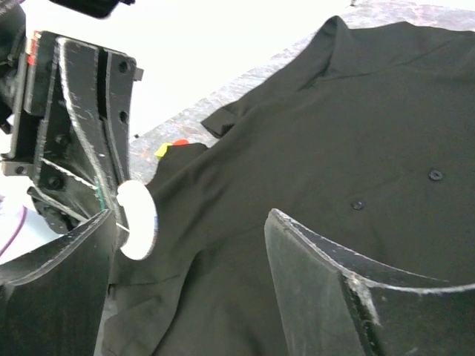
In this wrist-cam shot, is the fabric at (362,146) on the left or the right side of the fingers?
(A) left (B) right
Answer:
(B)
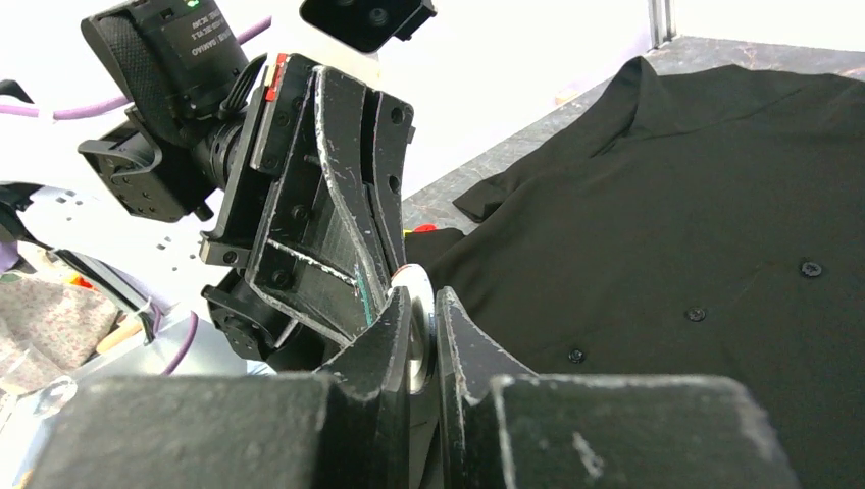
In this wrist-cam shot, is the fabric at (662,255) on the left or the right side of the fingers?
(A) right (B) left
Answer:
(A)
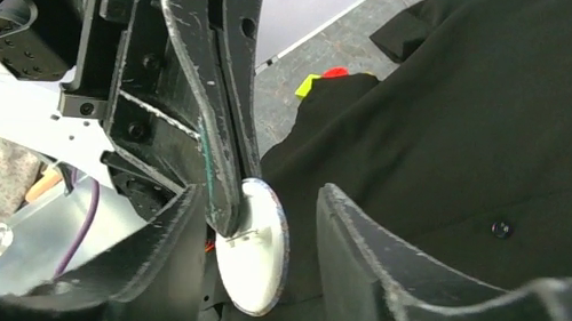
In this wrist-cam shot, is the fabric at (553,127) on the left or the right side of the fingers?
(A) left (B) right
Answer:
(B)
